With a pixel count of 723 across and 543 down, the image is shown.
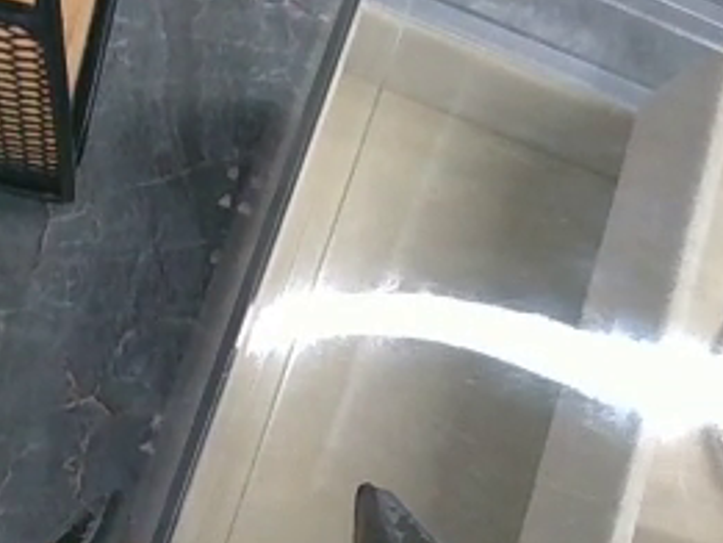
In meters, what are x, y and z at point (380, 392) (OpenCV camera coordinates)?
(0.003, 0.023, 0.202)

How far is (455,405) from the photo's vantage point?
207 millimetres

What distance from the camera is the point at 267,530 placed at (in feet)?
0.619

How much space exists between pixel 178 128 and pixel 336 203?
0.234 feet

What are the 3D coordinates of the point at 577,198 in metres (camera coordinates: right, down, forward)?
(0.042, -0.014, 0.222)

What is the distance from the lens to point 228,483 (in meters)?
0.187

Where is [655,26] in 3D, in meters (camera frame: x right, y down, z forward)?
(0.051, -0.043, 0.203)

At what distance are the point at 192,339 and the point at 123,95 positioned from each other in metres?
0.060

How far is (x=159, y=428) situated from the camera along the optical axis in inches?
9.68

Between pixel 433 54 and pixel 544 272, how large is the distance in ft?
0.155

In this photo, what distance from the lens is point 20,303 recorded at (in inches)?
9.59

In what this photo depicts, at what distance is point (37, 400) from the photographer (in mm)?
240

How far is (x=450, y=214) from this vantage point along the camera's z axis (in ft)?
0.695

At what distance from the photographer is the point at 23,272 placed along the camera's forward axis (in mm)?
245

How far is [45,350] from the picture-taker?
0.797 feet

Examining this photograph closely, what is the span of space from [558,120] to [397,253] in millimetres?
42

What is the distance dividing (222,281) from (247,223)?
0.051 feet

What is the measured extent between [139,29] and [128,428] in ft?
0.314
